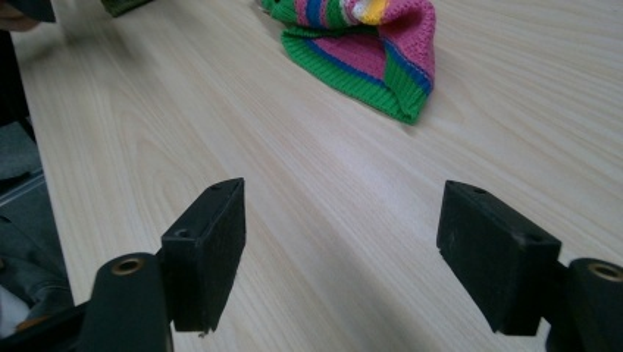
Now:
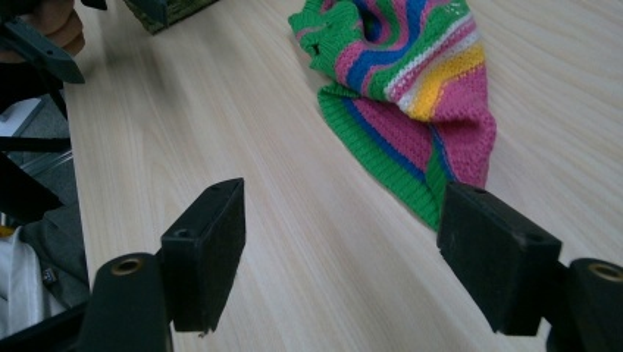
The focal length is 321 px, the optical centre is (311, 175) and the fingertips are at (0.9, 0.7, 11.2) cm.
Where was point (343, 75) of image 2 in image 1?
[303, 8]
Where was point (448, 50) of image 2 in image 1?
out of view
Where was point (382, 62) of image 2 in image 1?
out of view
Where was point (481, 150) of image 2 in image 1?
[425, 29]
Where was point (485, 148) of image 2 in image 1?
[429, 27]
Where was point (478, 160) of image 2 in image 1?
[424, 38]
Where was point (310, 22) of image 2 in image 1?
out of view
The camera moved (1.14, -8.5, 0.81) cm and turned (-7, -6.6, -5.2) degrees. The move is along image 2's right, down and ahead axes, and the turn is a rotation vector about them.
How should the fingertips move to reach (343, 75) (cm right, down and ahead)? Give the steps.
Match in image 1: (303, 8)
Lens distortion: small
With the camera's turn undone = (303, 8) rotated by (7, 6.6, 5.2) degrees = (359, -45)
Disparity in y = -45 - 75 = -120 px
Pixels from centre = -45 - 175 = -220 px
Depth = (focal length × move down - pixels from centre × move ahead) / disparity = (321 × (-8.5) - (-220) × 0.81) / (-120) = (-2728.5 - (-178.2)) / (-120) = -2550.3 / (-120) = 21.3 cm
Right of the camera = (x - centre x) × depth / focal length = (343 - 311) × 21.3 / 321 = 2.1 cm
Down from the camera = (y - centre y) × depth / focal length = (75 - 175) × 21.3 / 321 = -6.6 cm
Offset = (right, down, depth) - fingertips = (2.1, -6.6, 21.3) - (0.9, 0.7, 11.2) = (1.2, -7.3, 10.1) cm
Between the fingers? no
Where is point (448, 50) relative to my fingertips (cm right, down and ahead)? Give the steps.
Match in image 1: out of view, so can't triangulate
Depth ≈ 18.5 cm
Right of the camera = (x - centre x) × depth / focal length = (448 - 311) × 18.5 / 321 = 7.9 cm
Down from the camera = (y - centre y) × depth / focal length = (50 - 175) × 18.5 / 321 = -7.2 cm
Offset = (right, down, depth) - fingertips = (7.9, -7.2, 18.5) - (0.9, 0.7, 11.2) = (7.0, -7.9, 7.3) cm
Between the fingers? no
